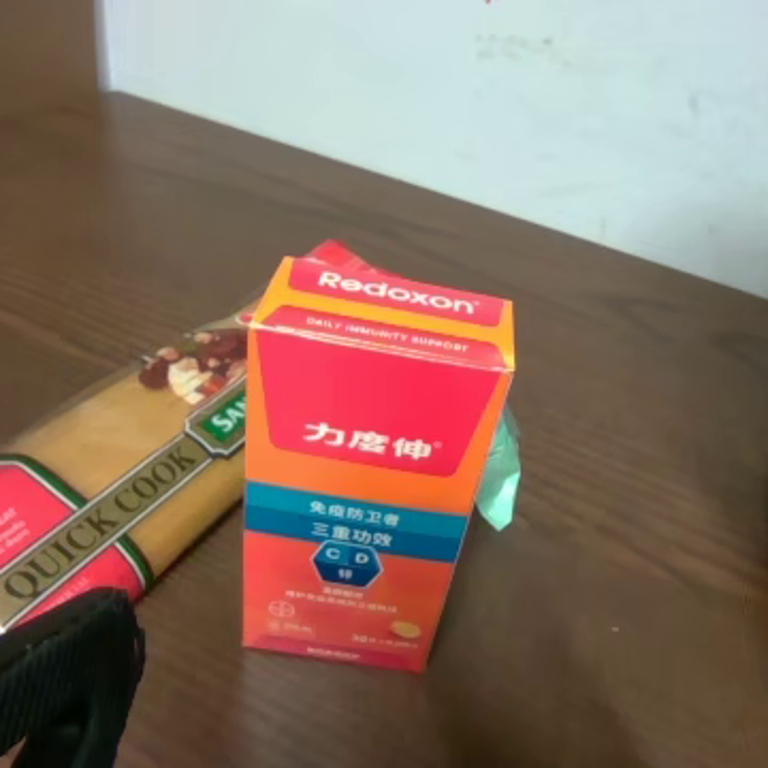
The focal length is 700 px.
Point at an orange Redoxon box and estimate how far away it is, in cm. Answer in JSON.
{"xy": [380, 355], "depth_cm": 17.6}
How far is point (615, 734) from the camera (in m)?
0.258
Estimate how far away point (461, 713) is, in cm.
25.3
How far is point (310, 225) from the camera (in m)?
0.535
